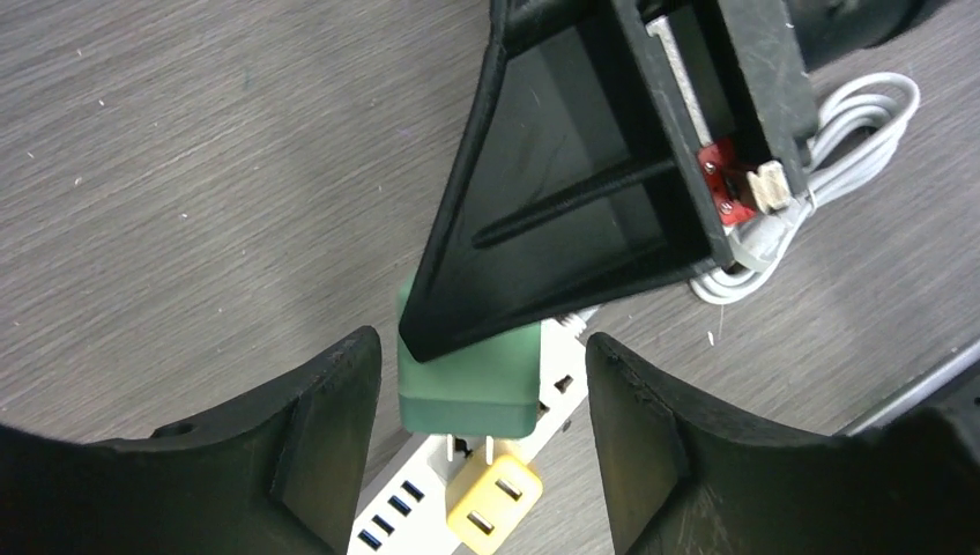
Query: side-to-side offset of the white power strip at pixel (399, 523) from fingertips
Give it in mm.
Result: left: 42 millimetres
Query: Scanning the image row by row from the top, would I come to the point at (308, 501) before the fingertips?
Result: no
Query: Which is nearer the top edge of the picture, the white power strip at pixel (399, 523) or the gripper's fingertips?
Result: the gripper's fingertips
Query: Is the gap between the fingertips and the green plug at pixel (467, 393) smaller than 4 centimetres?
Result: yes
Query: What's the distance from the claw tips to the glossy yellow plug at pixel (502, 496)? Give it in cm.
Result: approx. 9.2 centimetres
